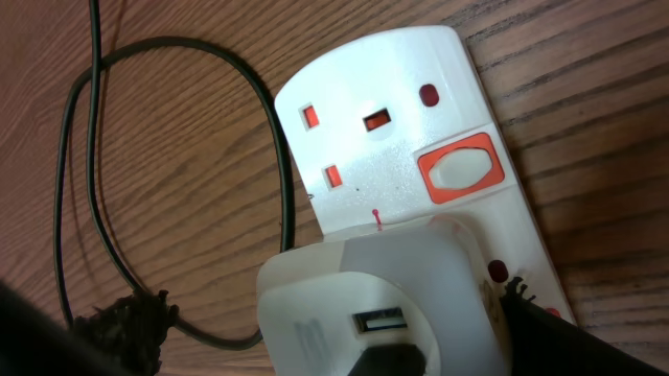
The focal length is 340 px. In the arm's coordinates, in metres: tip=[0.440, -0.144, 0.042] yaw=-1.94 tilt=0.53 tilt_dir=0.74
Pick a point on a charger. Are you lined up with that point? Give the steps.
Charger: pixel (404, 269)
Spot straight below the gripper: (330, 310)
Offset right in the picture: about 0.021 m
Offset up in the picture: about 0.020 m
Picture right, in the arm's axes = (cos(yaw), sin(yaw)) = (cos(-1.94), sin(-1.94)) = (-0.361, -0.933)
Picture up, in the arm's axes = (-sin(yaw), cos(yaw)) = (0.933, -0.361)
Move = offset right * picture right + offset up * picture up = 0.021 * (-0.361, -0.933) + 0.020 * (0.933, -0.361) = (0.011, -0.027) m
New position = tip + move = (0.440, -0.144) + (0.011, -0.027) = (0.451, -0.171) m
Distance to move = sqrt(0.011^2 + (-0.027)^2) = 0.029 m
Lined up (within 0.02 m)? 0.029 >= 0.02, so no
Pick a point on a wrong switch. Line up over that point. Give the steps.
Wrong switch: pixel (458, 171)
Spot straight below the gripper: (330, 310)
Offset right in the picture: about 0.027 m
Offset up in the picture: about 0.038 m
Picture right, in the arm's axes = (cos(yaw), sin(yaw)) = (cos(-1.94), sin(-1.94)) = (-0.361, -0.933)
Picture up, in the arm's axes = (-sin(yaw), cos(yaw)) = (0.933, -0.361)
Move = offset right * picture right + offset up * picture up = 0.027 * (-0.361, -0.933) + 0.038 * (0.933, -0.361) = (0.026, -0.039) m
New position = tip + move = (0.440, -0.144) + (0.026, -0.039) = (0.466, -0.183) m
Distance to move = sqrt(0.026^2 + (-0.039)^2) = 0.047 m
Lined up before moving (within 0.02 m)? 0.047 >= 0.02, so no
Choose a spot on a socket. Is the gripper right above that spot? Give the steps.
Socket: pixel (397, 72)
Spot straight below the gripper: (330, 310)
Offset right in the picture: about 0.008 m
Offset up in the picture: about 0.066 m
Picture right, in the arm's axes = (cos(yaw), sin(yaw)) = (cos(-1.94), sin(-1.94)) = (-0.361, -0.933)
Picture up, in the arm's axes = (-sin(yaw), cos(yaw)) = (0.933, -0.361)
Move = offset right * picture right + offset up * picture up = 0.008 * (-0.361, -0.933) + 0.066 * (0.933, -0.361) = (0.059, -0.031) m
New position = tip + move = (0.440, -0.144) + (0.059, -0.031) = (0.499, -0.175) m
Distance to move = sqrt(0.059^2 + (-0.031)^2) = 0.067 m
Lined up (within 0.02 m)? 0.067 >= 0.02, so no
